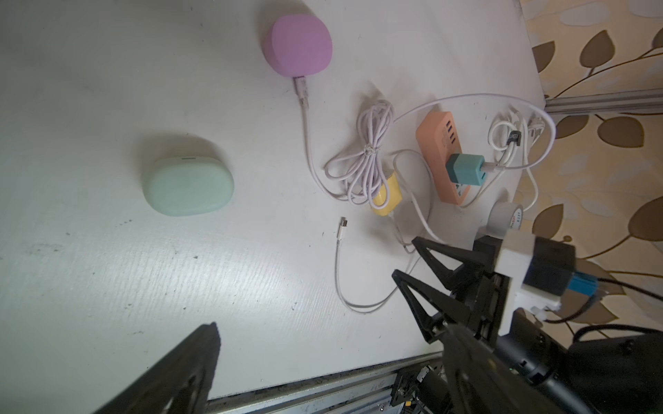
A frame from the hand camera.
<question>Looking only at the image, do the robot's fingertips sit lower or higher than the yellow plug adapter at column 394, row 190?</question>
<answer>lower</answer>
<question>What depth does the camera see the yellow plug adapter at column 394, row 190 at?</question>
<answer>0.298 m</answer>
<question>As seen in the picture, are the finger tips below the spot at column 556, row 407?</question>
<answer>no</answer>
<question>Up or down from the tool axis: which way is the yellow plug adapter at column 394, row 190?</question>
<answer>down</answer>
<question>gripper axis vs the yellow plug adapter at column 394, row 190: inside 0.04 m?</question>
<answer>no</answer>
